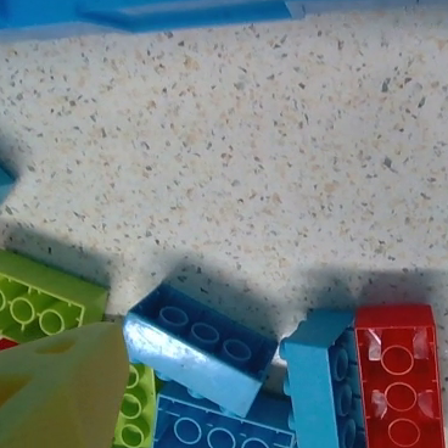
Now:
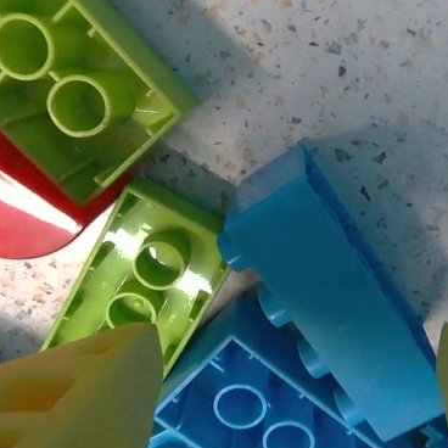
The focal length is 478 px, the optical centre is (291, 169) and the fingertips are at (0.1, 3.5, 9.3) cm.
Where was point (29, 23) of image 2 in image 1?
[20, 300]
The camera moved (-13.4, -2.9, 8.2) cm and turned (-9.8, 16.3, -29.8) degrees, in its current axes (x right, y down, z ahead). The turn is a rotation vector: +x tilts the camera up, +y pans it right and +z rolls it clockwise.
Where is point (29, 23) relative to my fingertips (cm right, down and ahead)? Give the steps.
In image 1: (20, 300)
Lens distortion: small
With the camera's turn undone = (20, 300) rotated by (9.8, -16.3, 29.8) degrees = (-210, 12)
Parallax in x = -210 - 29 = -239 px
Pixels from centre = -210 - 291 = -501 px
Depth = (focal length × move right - pixels from centre × move ahead) / parallax = (478 × (-13.4) - (-501) × 8.2) / (-239) = (-6405.2 - (-4108.2)) / (-239) = -2297 / (-239) = 9.6 cm
Right of the camera = (x - centre x) × depth / focal length = (29 - 291) × 9.6 / 478 = -5.3 cm
Down from the camera = (y - centre y) × depth / focal length = (23 - 169) × 9.6 / 478 = -2.9 cm
Offset = (right, down, depth) - fingertips = (-5.3, -2.9, 9.6) - (0.1, 3.5, 9.3) = (-5.4, -6.4, 0.3) cm
Between the fingers? no
